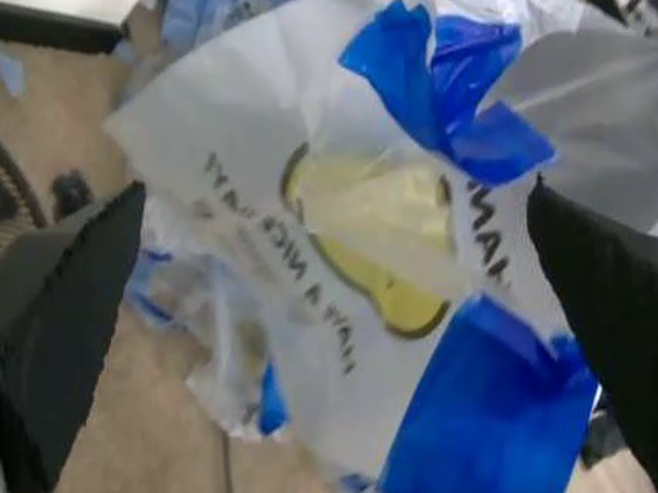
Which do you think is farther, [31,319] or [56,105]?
[56,105]

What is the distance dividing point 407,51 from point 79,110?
0.607 m

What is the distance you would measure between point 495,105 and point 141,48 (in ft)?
2.545

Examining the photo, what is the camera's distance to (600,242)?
101 mm

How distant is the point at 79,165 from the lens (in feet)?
2.130

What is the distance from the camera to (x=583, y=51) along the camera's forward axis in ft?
0.784

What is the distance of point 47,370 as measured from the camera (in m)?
0.081

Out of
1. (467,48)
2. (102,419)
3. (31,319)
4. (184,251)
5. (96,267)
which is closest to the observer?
(31,319)

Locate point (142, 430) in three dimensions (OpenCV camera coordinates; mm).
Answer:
(-221, 163, 589)

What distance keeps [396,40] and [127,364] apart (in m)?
0.500

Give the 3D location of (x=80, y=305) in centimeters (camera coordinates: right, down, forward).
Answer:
(-4.7, 0.8, 9.2)

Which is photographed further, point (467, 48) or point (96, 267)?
point (467, 48)

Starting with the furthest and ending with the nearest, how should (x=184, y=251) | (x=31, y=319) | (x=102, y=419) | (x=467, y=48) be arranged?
(x=184, y=251) → (x=102, y=419) → (x=467, y=48) → (x=31, y=319)

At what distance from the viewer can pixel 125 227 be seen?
0.110 meters

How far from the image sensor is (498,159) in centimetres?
22.8

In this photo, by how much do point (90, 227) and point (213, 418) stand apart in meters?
0.619

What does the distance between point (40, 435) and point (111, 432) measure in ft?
1.746

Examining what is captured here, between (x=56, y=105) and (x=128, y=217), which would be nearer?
(x=128, y=217)

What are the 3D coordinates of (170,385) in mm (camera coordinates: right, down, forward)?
(-206, 135, 647)

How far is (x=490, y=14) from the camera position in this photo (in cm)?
23.2

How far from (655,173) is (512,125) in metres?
0.063

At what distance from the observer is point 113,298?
106 mm

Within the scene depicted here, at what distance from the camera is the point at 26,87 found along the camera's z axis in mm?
618
